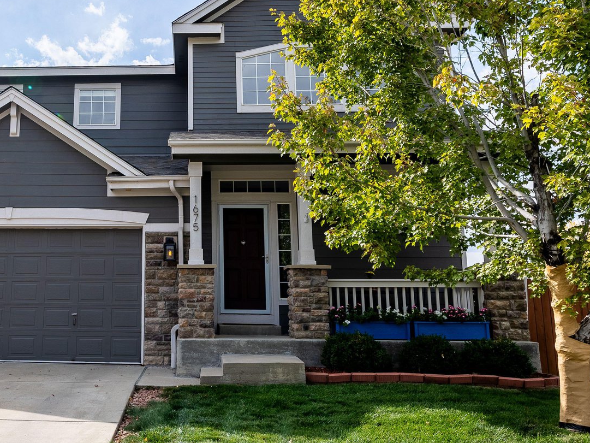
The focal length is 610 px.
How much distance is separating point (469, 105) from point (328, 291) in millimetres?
4255

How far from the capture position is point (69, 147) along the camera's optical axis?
10407 mm

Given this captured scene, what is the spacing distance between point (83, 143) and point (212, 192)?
266cm

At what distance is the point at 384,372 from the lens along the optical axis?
9.44 m

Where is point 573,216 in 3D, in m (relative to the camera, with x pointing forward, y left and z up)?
(6.87, -2.60, 0.06)

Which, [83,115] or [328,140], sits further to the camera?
[83,115]

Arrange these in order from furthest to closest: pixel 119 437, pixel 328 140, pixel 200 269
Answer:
pixel 200 269 → pixel 328 140 → pixel 119 437

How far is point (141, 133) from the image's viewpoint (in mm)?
13347

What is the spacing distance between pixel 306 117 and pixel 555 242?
110 inches

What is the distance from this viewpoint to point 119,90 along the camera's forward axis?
13.4 meters

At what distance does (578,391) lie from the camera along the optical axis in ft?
22.3

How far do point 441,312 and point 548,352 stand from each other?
1977 mm

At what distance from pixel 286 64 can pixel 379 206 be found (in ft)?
21.1

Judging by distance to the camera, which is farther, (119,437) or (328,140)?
(328,140)

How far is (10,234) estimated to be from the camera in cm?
1020

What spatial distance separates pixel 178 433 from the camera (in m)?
5.70

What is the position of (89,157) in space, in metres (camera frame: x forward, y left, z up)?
(10.44, 3.71, 1.17)

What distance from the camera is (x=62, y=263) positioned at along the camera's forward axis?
1028 centimetres

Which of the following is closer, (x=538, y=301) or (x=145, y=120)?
(x=538, y=301)

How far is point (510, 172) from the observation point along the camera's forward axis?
722 cm

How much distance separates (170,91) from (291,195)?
162 inches

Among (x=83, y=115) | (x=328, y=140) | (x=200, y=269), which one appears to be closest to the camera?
(x=328, y=140)

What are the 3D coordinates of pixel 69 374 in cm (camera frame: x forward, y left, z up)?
(872, 341, -231)
